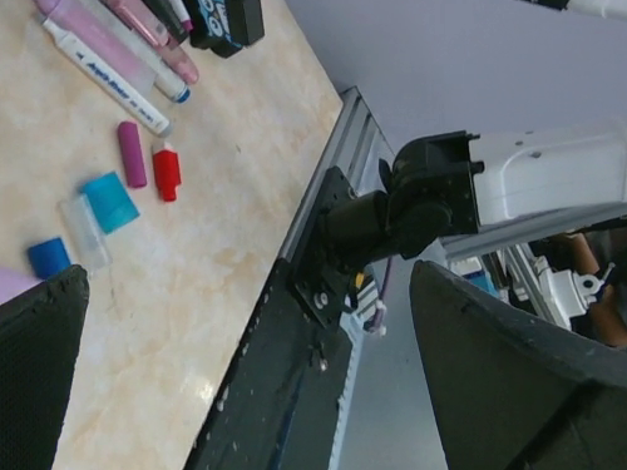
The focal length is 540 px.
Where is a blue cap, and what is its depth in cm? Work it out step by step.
Position in the image: (112, 204)
Edge pixels: (97, 180), (122, 224)
Size in pixels = sqrt((122 - 97)^2 + (224 - 180)^2) = 51 px
Actual size ≈ 2.9 cm
Depth = focal length * actual size / size in pixels = 540 * 2.9 / 51 = 30.7 cm
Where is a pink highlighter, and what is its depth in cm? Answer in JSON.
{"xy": [57, 3], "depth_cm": 32.1}
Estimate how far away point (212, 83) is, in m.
0.459
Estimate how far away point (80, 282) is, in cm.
14.1
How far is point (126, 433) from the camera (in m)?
0.276
